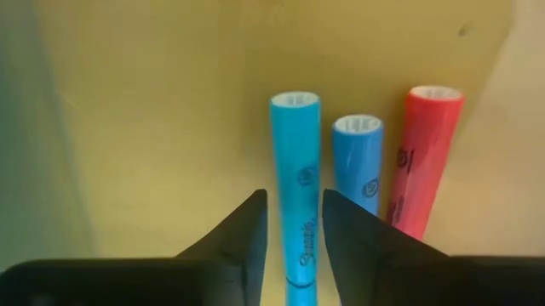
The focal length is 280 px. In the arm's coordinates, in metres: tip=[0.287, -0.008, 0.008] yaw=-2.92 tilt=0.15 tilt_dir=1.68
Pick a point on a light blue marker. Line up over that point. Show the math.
Light blue marker: at (295, 200)
Spot straight below the gripper: (296, 201)
Gap right in the image ≈ 0.000 m
Gap up in the image ≈ 0.002 m
Image right, in the arm's axes = (cos(yaw), sin(yaw)) = (cos(-2.92), sin(-2.92)) = (-0.976, -0.220)
Image up, in the arm's axes = (-sin(yaw), cos(yaw)) = (0.220, -0.976)
Move = gap right * image right + gap up * image up = 0.000 * (-0.976, -0.220) + 0.002 * (0.220, -0.976) = (0.000, -0.002) m
New position = tip + move = (0.287, -0.008) + (0.000, -0.002) = (0.287, -0.010) m
Length of the move = sqrt(0.000^2 + (-0.002)^2) = 0.002 m
Already lined up (within 0.02 m)? 0.002 < 0.02, so yes
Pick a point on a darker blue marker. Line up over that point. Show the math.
Darker blue marker: at (358, 161)
Spot straight below the gripper: (296, 201)
Gap right in the image ≈ 0.022 m
Gap up in the image ≈ 0.018 m
Image right, in the arm's axes = (cos(yaw), sin(yaw)) = (cos(-2.92), sin(-2.92)) = (-0.976, -0.220)
Image up, in the arm's axes = (-sin(yaw), cos(yaw)) = (0.220, -0.976)
Move = gap right * image right + gap up * image up = 0.022 * (-0.976, -0.220) + 0.018 * (0.220, -0.976) = (-0.018, -0.022) m
New position = tip + move = (0.287, -0.008) + (-0.018, -0.022) = (0.269, -0.030) m
Length of the move = sqrt((-0.018)^2 + (-0.022)^2) = 0.028 m
Already lined up (within 0.02 m)? 0.028 >= 0.02, so no
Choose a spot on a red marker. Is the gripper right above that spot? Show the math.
Red marker: at (426, 157)
Spot straight below the gripper: (296, 201)
Gap right in the image ≈ 0.048 m
Gap up in the image ≈ 0.019 m
Image right, in the arm's axes = (cos(yaw), sin(yaw)) = (cos(-2.92), sin(-2.92)) = (-0.976, -0.220)
Image up, in the arm's axes = (-sin(yaw), cos(yaw)) = (0.220, -0.976)
Move = gap right * image right + gap up * image up = 0.048 * (-0.976, -0.220) + 0.019 * (0.220, -0.976) = (-0.043, -0.029) m
New position = tip + move = (0.287, -0.008) + (-0.043, -0.029) = (0.244, -0.037) m
Length of the move = sqrt((-0.043)^2 + (-0.029)^2) = 0.052 m
Lined up (within 0.02 m)? 0.052 >= 0.02, so no
